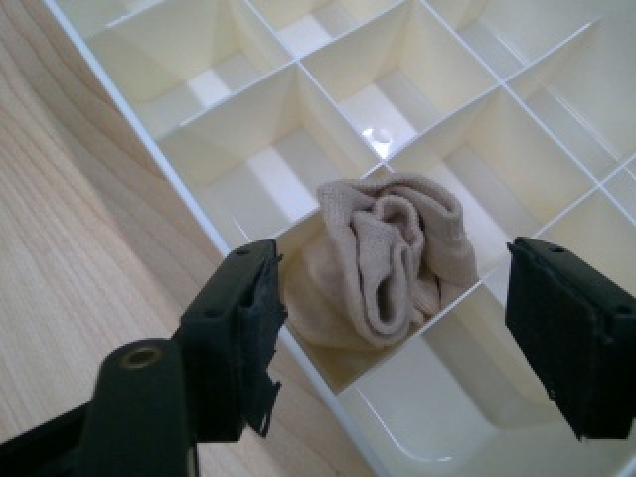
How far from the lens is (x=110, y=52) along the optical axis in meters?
0.193

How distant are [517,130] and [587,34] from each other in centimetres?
6.0

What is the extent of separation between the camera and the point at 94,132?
22.5 cm

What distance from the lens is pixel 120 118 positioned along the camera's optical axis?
8.93 inches

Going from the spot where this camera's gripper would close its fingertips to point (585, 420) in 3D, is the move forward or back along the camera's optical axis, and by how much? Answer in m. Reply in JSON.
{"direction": "back", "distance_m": 0.042}

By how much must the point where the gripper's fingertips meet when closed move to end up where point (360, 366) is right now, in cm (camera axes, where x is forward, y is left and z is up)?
(7.3, 0.1, -4.8)

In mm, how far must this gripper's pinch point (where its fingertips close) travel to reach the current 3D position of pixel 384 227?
26

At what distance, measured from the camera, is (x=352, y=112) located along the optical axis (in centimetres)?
22.4

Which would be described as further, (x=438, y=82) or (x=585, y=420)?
(x=438, y=82)

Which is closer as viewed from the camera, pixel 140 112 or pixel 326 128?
pixel 326 128

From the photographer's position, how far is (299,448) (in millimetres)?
180

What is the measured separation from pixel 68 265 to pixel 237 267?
0.497 ft

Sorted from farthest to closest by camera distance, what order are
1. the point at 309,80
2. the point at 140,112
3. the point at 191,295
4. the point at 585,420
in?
the point at 140,112 > the point at 191,295 > the point at 309,80 > the point at 585,420

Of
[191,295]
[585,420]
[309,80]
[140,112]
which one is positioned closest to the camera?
[585,420]

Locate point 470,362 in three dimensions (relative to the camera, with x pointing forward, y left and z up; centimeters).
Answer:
(18.4, -6.7, -5.5)

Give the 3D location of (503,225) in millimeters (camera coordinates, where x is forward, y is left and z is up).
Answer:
(203, -91, 6)

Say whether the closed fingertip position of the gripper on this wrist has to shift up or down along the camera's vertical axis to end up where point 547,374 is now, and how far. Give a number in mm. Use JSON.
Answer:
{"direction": "down", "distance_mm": 20}

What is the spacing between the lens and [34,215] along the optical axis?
21.3 cm

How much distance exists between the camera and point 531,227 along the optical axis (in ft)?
0.664

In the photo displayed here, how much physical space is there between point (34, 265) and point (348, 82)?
0.553 feet

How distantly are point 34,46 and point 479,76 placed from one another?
0.229m

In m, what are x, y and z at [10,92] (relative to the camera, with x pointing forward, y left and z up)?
(0.233, 0.155, 0.074)

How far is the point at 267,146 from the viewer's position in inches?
8.55

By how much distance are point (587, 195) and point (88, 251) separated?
0.218 meters

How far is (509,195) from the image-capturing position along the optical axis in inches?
8.17

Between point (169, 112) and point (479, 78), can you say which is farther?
point (169, 112)
